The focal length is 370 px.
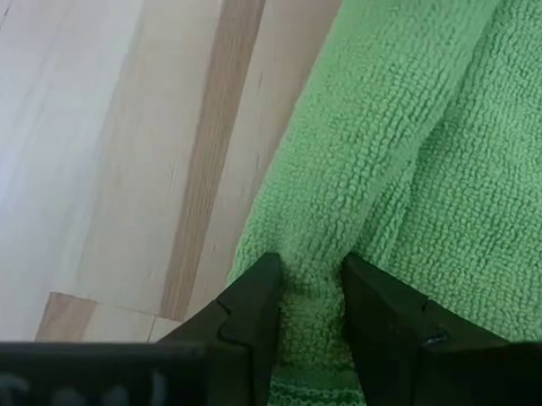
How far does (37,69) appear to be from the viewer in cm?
13.6

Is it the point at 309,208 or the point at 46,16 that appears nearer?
the point at 309,208

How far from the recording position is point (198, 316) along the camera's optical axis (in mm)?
67

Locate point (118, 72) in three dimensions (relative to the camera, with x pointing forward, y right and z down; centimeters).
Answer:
(13.7, -5.7, -4.9)

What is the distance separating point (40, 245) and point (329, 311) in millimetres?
99

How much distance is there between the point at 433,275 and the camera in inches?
4.70

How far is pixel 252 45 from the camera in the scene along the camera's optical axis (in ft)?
0.454

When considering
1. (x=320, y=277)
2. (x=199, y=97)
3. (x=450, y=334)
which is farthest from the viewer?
(x=199, y=97)

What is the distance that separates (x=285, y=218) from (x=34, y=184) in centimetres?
8.9

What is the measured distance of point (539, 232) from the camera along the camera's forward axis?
12.3 cm

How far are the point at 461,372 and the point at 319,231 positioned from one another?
6.6cm

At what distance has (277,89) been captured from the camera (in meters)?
0.135

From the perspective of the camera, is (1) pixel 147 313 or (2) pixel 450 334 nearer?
(2) pixel 450 334

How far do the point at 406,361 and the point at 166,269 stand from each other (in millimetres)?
84

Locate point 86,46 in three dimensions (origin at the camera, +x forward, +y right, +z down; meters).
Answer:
(0.139, -0.070, -0.059)

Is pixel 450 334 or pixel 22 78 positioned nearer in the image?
pixel 450 334

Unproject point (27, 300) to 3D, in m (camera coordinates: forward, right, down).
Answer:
(0.121, -0.081, 0.032)

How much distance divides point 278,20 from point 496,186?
0.099 meters

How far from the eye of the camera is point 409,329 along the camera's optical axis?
63mm

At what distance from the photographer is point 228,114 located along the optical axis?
133 mm

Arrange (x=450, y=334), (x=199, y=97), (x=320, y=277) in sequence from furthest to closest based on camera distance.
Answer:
(x=199, y=97), (x=320, y=277), (x=450, y=334)

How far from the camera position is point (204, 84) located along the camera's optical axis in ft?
0.445
